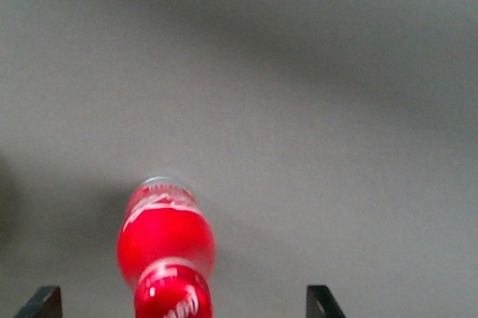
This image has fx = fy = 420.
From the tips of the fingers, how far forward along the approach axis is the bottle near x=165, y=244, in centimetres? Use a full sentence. The bottle near x=165, y=244 lies ahead of the gripper tips, along the gripper axis, by 2.8 cm.
